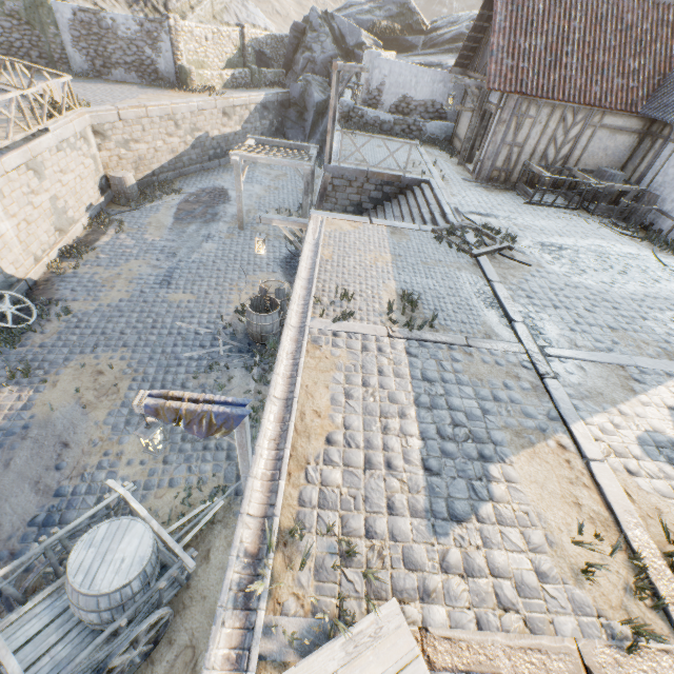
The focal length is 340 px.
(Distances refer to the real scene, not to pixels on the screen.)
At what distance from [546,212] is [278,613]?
13.6m

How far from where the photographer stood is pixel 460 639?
9.70 feet

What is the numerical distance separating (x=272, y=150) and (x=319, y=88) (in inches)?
513

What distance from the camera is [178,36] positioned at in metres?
18.7

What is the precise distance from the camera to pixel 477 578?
3.32 m

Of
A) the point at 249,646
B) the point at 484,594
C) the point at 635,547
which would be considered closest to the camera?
the point at 249,646

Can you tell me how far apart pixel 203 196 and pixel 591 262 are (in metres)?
16.6

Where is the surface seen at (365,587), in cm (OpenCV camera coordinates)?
(27, 235, 316)

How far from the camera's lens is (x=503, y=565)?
344 cm

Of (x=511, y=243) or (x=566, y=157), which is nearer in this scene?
(x=511, y=243)

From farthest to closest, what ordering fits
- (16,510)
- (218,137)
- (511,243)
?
(218,137), (511,243), (16,510)

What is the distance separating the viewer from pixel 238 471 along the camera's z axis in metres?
7.10

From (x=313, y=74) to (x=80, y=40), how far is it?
13458mm

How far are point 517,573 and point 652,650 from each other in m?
1.20

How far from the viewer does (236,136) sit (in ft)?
69.5

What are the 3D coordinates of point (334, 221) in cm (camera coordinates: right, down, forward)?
(-7, -311, 910)

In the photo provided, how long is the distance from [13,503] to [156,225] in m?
11.4

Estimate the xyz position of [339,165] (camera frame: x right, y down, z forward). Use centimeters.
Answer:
(10, -644, 1269)

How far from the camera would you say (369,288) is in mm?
6938

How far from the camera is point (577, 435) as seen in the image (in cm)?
470

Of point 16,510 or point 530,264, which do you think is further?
point 530,264

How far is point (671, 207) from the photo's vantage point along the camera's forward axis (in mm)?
10961

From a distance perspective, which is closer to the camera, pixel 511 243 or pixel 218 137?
pixel 511 243
